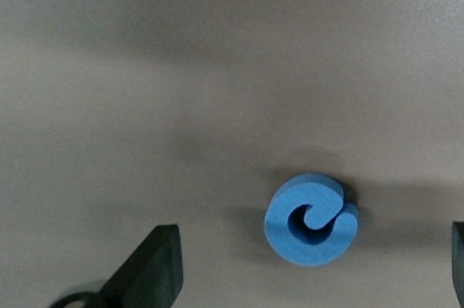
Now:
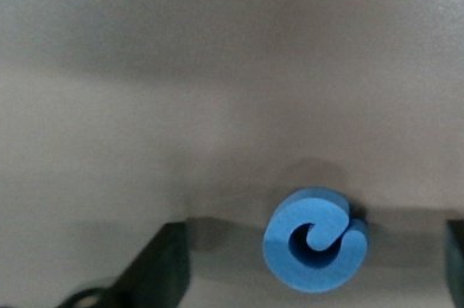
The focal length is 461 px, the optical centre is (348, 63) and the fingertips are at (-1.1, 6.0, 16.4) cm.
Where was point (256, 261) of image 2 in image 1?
[257, 236]
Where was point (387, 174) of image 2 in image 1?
[380, 164]
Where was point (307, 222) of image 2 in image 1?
[305, 203]
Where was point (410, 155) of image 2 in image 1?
[401, 148]
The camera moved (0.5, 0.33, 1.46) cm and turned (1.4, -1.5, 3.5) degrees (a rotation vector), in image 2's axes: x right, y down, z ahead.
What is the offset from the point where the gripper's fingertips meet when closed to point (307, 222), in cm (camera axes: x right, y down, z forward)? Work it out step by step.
In image 1: (305, 203)
Lens distortion: small
Corrected for the turn = (305, 203) rotated by (-1.4, 1.5, -3.5) degrees = (326, 217)
Parallax in x = 326 - 307 = 19 px
Pixels from centre = 326 - 348 = -22 px
Depth = (focal length * move right - pixels from centre * move ahead) / parallax = (461 * 0.5 - (-22) * 1.46) / 19 = (230.5 - (-32.12)) / 19 = 262.62 / 19 = 13.8 cm
Right of the camera = (x - centre x) * depth / focal length = (307 - 348) * 13.8 / 461 = -1.2 cm
Down from the camera = (y - centre y) * depth / focal length = (222 - 63) * 13.8 / 461 = 4.8 cm
From the fingertips = (right, down, depth) - fingertips = (-1.2, 4.8, 13.8) - (-1.1, 6.0, 16.4) = (-0.1, -1.2, -2.6) cm
Is that point where the fingertips would close? maybe
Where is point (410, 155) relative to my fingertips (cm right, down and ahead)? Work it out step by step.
In image 1: (401, 148)
Lens distortion: small
Corrected for the turn = (401, 148) rotated by (-1.4, 1.5, -3.5) degrees = (419, 156)
Parallax in x = 419 - 410 = 9 px, too small to triangulate
Depth ≈ 14.6 cm
Right of the camera = (x - centre x) * depth / focal length = (410 - 348) * 14.6 / 461 = 2.0 cm
Down from the camera = (y - centre y) * depth / focal length = (155 - 63) * 14.6 / 461 = 2.9 cm
From the fingertips = (right, down, depth) - fingertips = (2.0, 2.9, 14.6) - (-1.1, 6.0, 16.4) = (3.1, -3.1, -1.8) cm
Is that point where the fingertips would close? no
